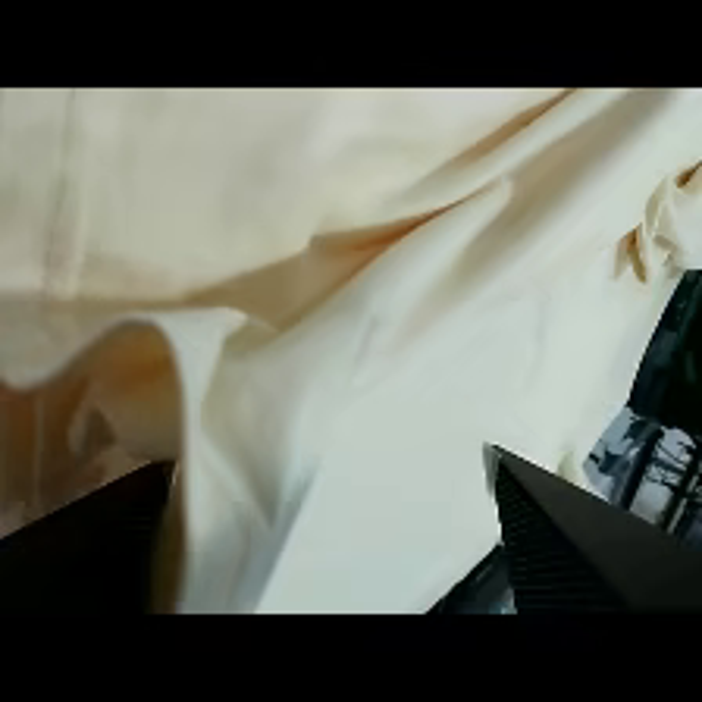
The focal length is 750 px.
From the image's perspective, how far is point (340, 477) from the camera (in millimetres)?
270

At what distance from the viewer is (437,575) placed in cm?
41.6

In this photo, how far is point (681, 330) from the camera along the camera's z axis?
84.9 centimetres

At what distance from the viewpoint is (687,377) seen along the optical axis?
0.887m

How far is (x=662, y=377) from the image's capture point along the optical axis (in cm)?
90.6

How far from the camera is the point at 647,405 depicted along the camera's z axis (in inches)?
37.30
